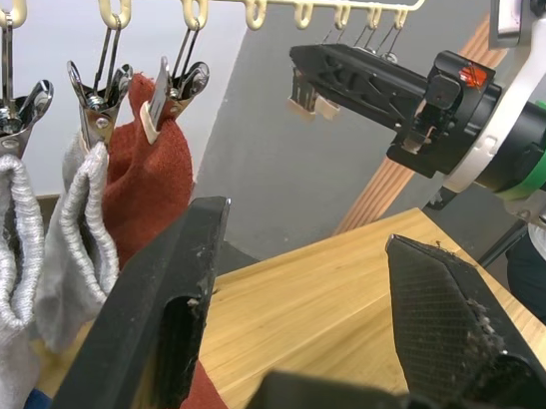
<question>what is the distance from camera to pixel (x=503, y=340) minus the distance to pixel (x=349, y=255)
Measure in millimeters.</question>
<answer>I'd say -403 mm.</answer>
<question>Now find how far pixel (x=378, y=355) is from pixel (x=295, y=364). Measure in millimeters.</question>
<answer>My estimate is 81 mm.</answer>
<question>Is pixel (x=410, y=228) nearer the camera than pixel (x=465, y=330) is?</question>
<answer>no</answer>
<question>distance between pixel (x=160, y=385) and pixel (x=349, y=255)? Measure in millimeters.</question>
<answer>417 mm</answer>
